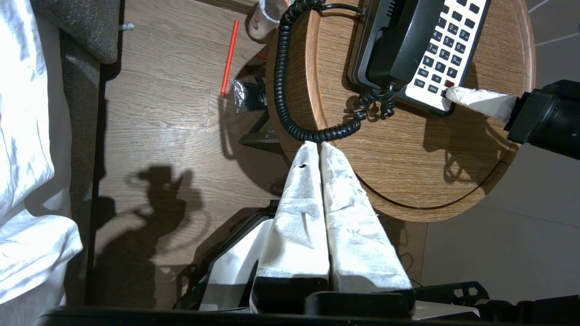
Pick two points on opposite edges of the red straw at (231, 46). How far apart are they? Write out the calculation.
True span ~ 24.4 cm
Endpoints: (222, 96), (237, 19)
Span in the image = sqrt((237 - 222)**2 + (96 - 19)**2) = 78 px
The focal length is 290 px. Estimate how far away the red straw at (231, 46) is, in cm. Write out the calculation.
Distance = focal length * true span / span in the image = 290 * 24.4 / 78 = 90.7 cm
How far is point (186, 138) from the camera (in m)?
0.84
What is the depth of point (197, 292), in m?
0.65
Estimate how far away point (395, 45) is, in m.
0.30
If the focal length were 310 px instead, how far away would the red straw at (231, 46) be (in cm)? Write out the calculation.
Distance = focal length * true span / span in the image = 310 * 24.4 / 78 = 97.0 cm
